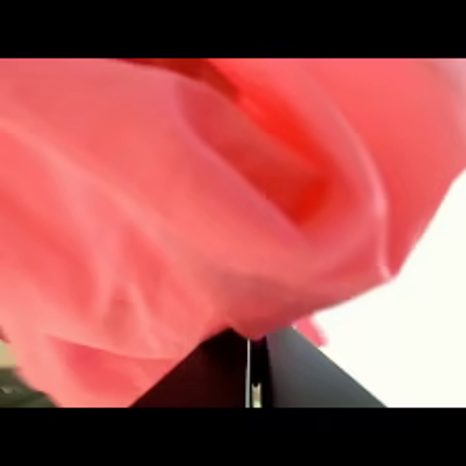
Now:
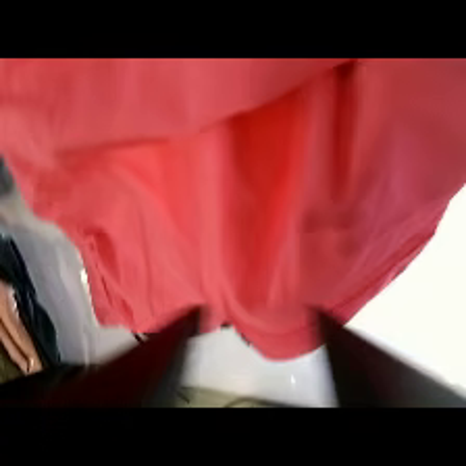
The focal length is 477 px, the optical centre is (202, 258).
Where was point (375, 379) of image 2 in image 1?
on the gripper
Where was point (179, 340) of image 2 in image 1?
on the gripper
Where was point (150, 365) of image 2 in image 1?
on the gripper
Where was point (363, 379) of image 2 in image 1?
on the gripper
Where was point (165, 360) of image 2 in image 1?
on the gripper
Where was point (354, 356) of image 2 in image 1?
on the gripper
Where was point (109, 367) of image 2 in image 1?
on the gripper
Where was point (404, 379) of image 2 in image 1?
on the gripper
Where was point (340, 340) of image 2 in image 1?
on the gripper
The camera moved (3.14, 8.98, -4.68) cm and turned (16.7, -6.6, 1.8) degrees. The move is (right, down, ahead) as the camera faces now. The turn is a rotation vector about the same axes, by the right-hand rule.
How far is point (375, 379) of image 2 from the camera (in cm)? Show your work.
In image 1: it moves with the camera, so can't triangulate
Estimated depth ≈ 11.0 cm
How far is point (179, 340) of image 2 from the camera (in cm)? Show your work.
In image 1: it moves with the camera, so can't triangulate
Estimated depth ≈ 13.5 cm
